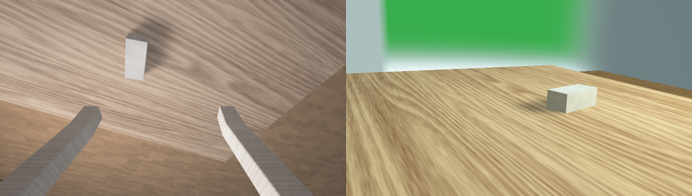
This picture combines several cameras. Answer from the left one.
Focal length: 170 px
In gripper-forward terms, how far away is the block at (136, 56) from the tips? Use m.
Still 0.20m.
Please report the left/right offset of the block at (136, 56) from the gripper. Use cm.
My estimate is 6cm to the left.
